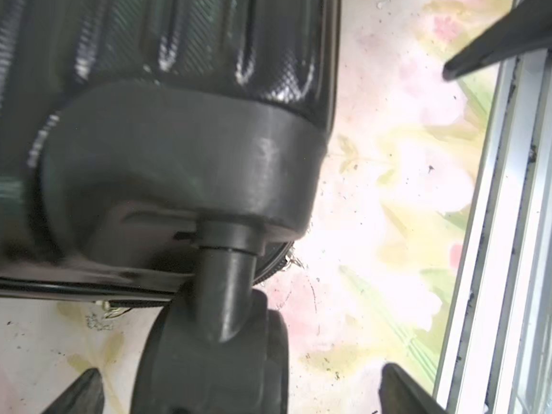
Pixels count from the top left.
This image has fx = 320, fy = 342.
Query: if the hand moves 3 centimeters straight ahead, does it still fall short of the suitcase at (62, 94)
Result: no
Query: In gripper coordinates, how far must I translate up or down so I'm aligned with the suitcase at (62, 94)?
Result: up: 7.5 centimeters
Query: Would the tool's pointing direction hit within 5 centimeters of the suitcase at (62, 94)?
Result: no
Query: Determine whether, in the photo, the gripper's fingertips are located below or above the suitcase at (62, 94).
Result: below
